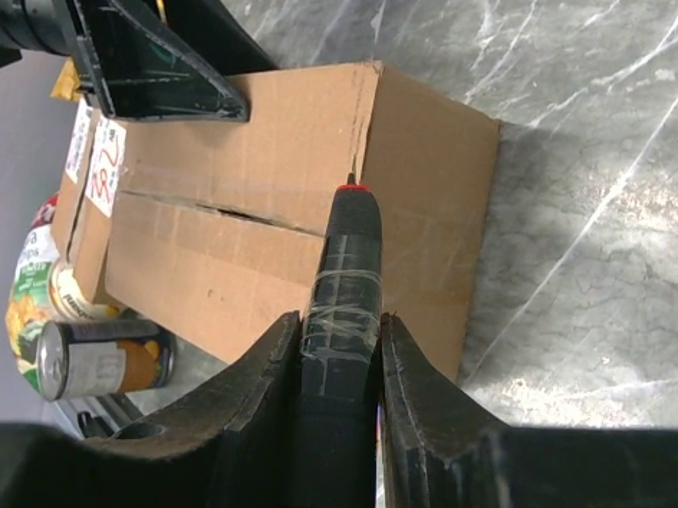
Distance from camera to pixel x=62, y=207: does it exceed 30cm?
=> yes
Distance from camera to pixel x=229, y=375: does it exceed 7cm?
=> yes
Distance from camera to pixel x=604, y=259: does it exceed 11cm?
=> yes
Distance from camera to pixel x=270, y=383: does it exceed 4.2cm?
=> yes
